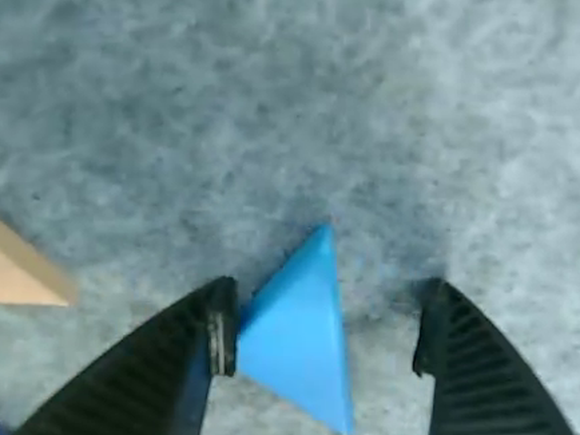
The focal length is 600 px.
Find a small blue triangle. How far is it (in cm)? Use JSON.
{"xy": [293, 352], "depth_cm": 11.8}
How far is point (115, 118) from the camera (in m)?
0.106
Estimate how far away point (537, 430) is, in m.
0.083
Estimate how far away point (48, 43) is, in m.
0.100
